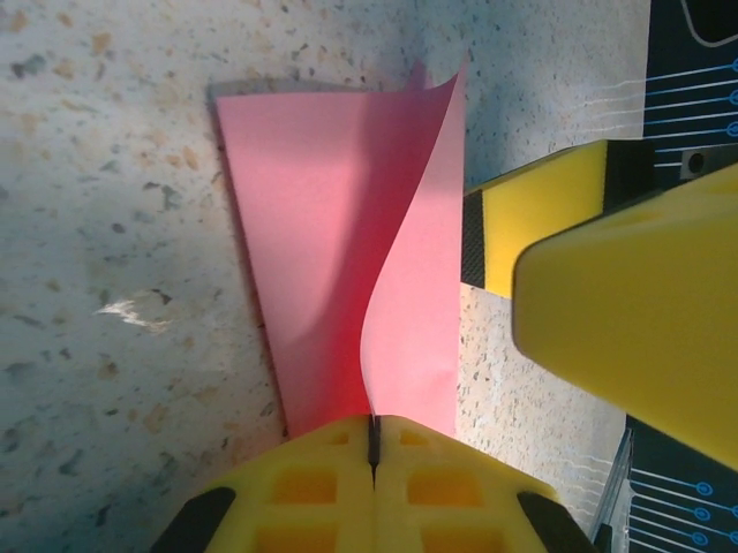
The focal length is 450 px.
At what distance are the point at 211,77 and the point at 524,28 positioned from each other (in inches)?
6.41

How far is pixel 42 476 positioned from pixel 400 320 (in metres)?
0.069

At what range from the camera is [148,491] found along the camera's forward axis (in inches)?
2.72

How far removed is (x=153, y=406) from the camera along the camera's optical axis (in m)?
0.069

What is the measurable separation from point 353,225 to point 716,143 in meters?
0.646

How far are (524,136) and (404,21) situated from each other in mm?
99

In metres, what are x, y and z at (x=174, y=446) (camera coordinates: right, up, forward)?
(-0.031, -0.028, 0.072)

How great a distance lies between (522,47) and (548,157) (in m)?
0.079

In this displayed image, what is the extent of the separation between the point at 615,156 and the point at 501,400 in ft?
0.363

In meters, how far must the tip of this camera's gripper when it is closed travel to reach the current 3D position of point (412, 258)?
0.041

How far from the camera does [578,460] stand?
34.2 centimetres

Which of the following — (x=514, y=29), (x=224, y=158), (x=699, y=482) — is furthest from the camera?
(x=699, y=482)

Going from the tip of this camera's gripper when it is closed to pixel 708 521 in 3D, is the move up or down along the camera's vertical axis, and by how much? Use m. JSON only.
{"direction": "down", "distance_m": 0.297}

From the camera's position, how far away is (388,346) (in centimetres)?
10.1

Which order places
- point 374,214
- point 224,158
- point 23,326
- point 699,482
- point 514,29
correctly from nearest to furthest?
1. point 23,326
2. point 224,158
3. point 374,214
4. point 514,29
5. point 699,482

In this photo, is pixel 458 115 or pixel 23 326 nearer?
pixel 23 326

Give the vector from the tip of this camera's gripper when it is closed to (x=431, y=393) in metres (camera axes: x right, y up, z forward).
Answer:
(0.015, 0.004, 0.021)

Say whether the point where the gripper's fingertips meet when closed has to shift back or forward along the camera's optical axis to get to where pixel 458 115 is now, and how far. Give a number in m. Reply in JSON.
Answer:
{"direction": "forward", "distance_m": 0.022}

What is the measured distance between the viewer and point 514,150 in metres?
0.188

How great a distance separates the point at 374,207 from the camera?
10.1 centimetres

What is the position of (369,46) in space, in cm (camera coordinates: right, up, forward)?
(0.0, 5.4, 10.6)

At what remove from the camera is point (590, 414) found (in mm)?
374

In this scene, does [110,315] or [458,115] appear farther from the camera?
[458,115]

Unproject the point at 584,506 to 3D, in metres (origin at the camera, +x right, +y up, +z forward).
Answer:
(0.183, -0.196, 0.378)

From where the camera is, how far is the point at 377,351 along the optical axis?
0.099m

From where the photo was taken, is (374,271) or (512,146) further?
(512,146)

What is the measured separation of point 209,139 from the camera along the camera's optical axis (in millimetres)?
74
